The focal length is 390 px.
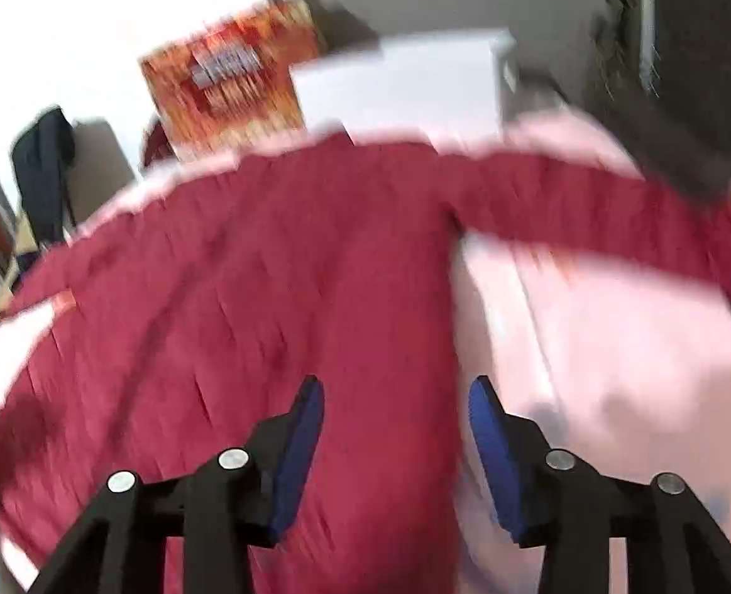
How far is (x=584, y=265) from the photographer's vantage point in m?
0.295

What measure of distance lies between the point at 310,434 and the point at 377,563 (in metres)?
0.114

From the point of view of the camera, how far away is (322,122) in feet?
2.114

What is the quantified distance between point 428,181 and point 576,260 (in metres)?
0.161

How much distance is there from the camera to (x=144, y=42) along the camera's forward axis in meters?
0.781

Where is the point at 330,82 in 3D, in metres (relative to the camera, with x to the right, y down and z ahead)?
(-0.063, -0.359, 0.579)

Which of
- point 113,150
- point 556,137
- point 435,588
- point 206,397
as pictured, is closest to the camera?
point 435,588

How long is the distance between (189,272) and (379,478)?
0.278 metres

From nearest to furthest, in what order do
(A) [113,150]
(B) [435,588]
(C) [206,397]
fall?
(B) [435,588] < (C) [206,397] < (A) [113,150]

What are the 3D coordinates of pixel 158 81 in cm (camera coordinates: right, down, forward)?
(-47.1, -47.2, 67.2)

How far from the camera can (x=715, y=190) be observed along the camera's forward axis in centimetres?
32.4

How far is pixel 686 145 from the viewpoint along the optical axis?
1.301ft

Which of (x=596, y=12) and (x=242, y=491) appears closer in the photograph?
(x=242, y=491)

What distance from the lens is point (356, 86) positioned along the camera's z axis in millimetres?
566

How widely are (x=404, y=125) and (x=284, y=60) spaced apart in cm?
30.2

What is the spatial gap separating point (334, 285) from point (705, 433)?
295mm

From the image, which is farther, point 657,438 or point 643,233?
point 643,233

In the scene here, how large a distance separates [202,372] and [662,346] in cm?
34.2

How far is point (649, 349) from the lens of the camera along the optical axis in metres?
0.223

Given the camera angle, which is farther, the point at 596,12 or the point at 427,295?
the point at 596,12

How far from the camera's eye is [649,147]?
1.548 ft

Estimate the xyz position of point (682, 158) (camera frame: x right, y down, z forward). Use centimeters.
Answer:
(45.8, -20.3, 39.6)

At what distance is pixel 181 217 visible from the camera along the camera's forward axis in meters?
0.443
